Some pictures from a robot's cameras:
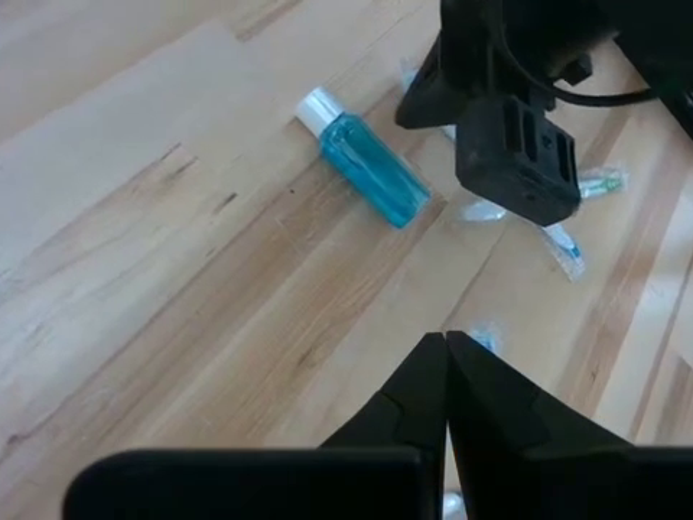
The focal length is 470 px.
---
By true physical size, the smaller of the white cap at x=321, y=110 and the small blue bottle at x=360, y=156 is the white cap.
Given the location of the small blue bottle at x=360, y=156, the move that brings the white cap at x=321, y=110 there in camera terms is 2.2 centimetres to the right, 2.5 centimetres down and 0.6 centimetres forward.
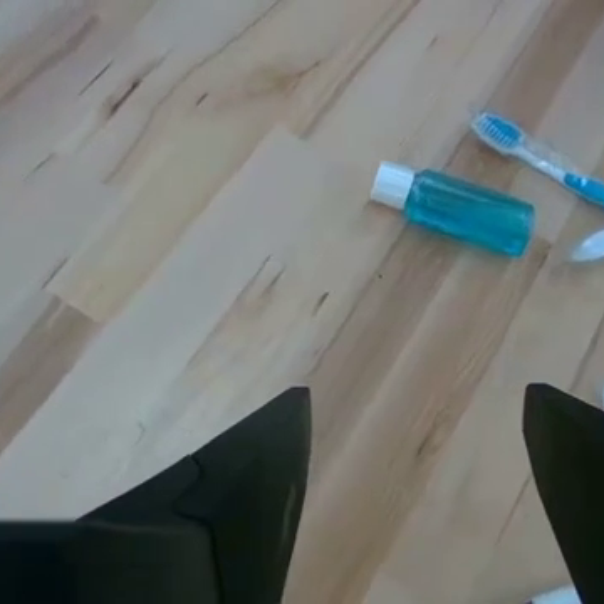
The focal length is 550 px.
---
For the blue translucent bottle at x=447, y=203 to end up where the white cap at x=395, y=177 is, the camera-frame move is 2.8 centimetres to the left, 1.5 centimetres up and 0.0 centimetres forward.
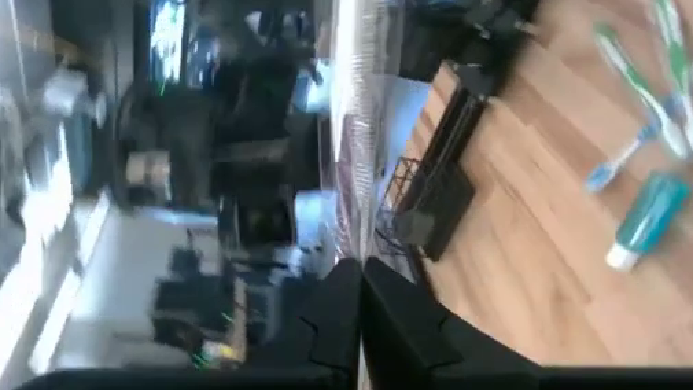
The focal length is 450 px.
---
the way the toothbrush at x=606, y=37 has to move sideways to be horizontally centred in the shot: left.
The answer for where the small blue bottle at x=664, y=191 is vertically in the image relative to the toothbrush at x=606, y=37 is down.
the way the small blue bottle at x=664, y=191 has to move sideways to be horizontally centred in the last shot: left.
